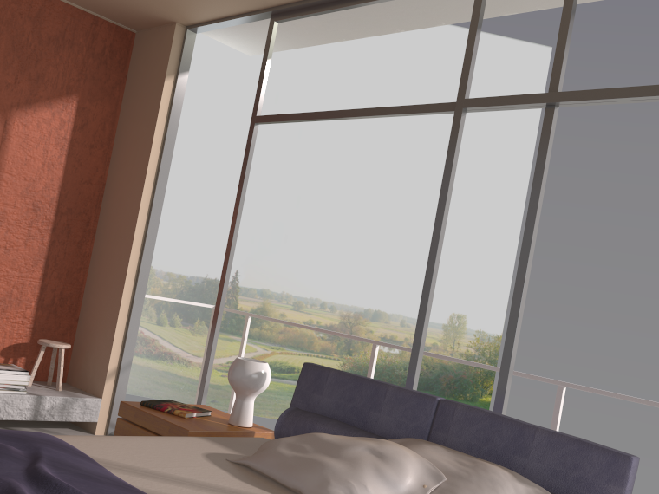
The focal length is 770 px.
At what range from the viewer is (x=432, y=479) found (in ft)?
8.91

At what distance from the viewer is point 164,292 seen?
2235 centimetres

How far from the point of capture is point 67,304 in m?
6.01

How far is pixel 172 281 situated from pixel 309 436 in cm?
1989

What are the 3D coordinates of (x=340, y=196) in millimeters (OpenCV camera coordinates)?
(322, -1514, 23073)

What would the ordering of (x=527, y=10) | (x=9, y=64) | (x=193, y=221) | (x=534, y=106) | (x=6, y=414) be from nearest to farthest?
(x=534, y=106)
(x=527, y=10)
(x=6, y=414)
(x=9, y=64)
(x=193, y=221)

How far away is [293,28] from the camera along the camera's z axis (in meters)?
5.54

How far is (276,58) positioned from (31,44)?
17925 millimetres

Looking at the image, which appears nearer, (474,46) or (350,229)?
(474,46)

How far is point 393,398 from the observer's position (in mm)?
3398

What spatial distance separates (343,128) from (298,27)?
58.4 feet

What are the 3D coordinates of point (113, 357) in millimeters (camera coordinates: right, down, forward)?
(-1612, 824, 5684)

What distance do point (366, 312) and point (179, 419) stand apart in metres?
19.3

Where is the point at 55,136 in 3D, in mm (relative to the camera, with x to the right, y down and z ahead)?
(-2089, -840, 5843)

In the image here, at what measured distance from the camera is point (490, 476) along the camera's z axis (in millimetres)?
2709

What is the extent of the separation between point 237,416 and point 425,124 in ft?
66.9

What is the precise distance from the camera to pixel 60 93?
5.85m

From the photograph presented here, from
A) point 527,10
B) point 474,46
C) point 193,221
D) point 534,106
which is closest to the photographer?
point 534,106

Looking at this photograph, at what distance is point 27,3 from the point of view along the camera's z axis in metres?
5.62

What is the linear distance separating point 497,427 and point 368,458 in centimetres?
58

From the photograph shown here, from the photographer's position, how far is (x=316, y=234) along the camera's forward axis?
22932 millimetres

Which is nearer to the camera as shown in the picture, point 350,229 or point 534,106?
point 534,106

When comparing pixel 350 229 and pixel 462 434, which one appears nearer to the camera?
pixel 462 434
